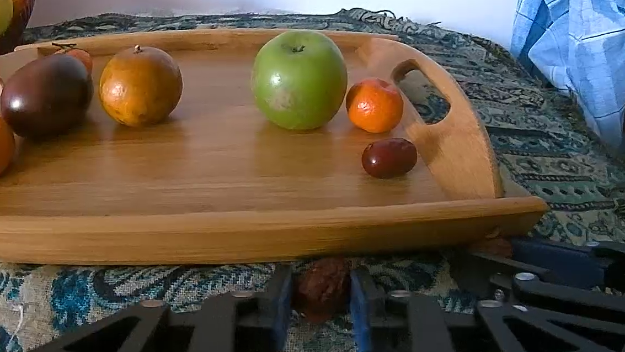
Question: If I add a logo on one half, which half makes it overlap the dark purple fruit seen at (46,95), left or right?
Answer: left

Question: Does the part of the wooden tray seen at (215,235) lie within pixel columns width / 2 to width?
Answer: no

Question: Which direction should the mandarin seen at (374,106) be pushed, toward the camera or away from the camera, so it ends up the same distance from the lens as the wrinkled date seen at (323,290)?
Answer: toward the camera

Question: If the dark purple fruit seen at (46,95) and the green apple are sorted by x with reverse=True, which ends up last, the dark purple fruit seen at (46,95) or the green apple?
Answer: the dark purple fruit

